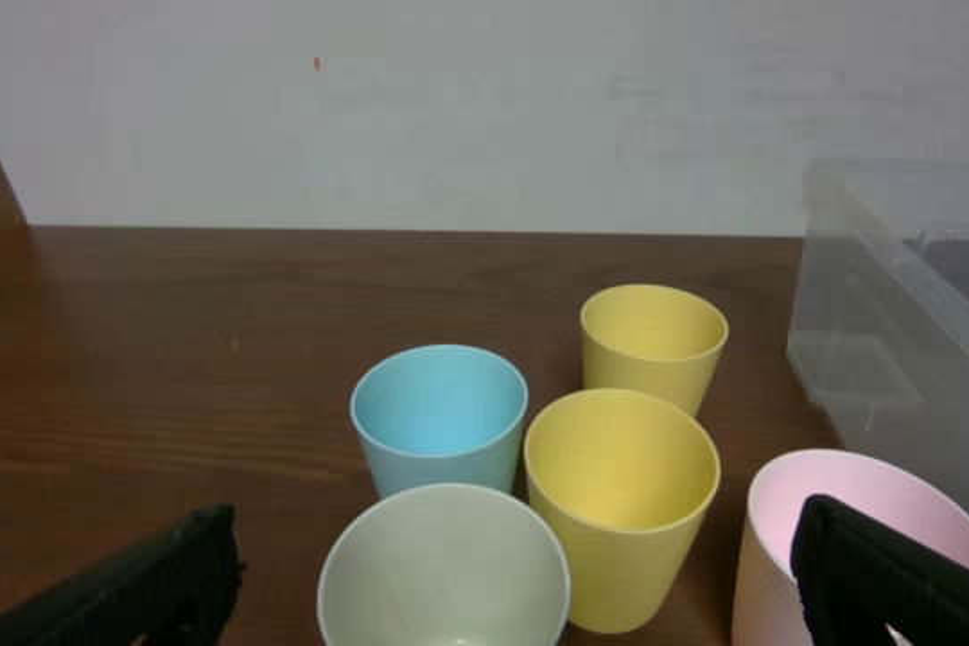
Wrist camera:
is the pink cup on the gripper's right side
Return a boolean. -> True
Which way is the container located at (934, 332) from the fingertips, left or right, and how far? -> 16.6 cm right.
How far is the container located at (934, 332) beyond where the jaws currently end, along the gripper axis? -> 12.8 cm.
Approach-axis distance from fingertips to the pink cup, please. -> 9.9 cm.
